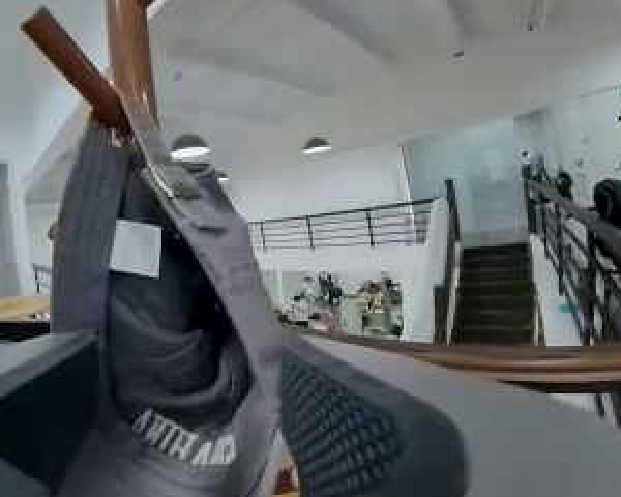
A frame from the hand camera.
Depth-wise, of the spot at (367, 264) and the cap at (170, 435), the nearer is the cap at (170, 435).
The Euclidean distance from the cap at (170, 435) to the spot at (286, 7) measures 3.93 metres.
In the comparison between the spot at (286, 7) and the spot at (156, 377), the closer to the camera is the spot at (156, 377).
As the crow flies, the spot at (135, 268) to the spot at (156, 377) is 0.07 metres.
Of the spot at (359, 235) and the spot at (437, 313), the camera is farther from the spot at (359, 235).
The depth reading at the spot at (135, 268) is 0.16 metres.
